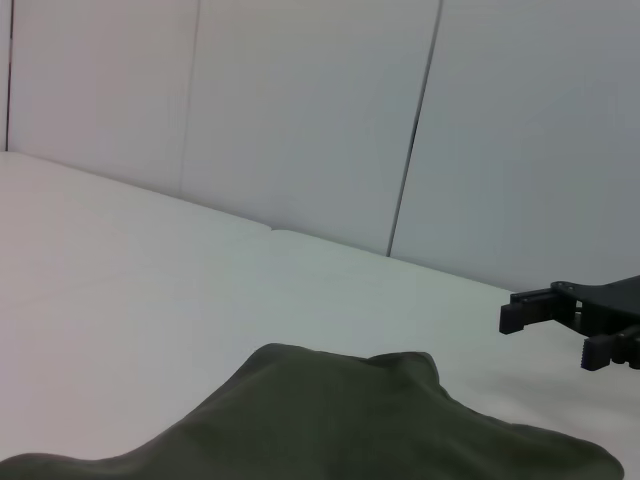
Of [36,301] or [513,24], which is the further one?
[513,24]

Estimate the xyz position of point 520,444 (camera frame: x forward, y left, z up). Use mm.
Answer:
(353, -119, -116)

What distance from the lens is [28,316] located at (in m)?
0.502

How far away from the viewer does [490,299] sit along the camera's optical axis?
75.6 centimetres

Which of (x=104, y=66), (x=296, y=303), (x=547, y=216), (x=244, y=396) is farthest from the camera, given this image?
(x=104, y=66)

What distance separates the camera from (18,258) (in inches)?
24.63

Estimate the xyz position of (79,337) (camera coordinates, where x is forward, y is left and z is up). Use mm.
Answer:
(481, 183, -74)

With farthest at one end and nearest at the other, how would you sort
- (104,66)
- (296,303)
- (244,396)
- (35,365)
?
(104,66) → (296,303) → (35,365) → (244,396)

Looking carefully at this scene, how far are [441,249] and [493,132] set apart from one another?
16.9 cm

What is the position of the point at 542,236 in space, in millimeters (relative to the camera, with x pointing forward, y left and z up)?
(780, -291, 9)

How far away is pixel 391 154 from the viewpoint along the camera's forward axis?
0.841 metres

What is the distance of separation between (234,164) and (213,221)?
0.104 metres

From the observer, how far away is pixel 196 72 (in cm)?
94.4

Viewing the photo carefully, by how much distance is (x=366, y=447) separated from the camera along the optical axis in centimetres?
34.2

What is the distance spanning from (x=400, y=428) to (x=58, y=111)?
92.8 cm

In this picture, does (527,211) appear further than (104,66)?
No

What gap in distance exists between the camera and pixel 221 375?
18.08 inches

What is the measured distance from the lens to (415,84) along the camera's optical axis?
808 mm

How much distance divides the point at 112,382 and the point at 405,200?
1.712 feet

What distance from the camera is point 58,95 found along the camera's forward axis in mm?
1058

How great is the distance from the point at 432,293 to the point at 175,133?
50.0 centimetres

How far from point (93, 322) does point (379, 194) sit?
465 mm

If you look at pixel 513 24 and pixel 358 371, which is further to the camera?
pixel 513 24
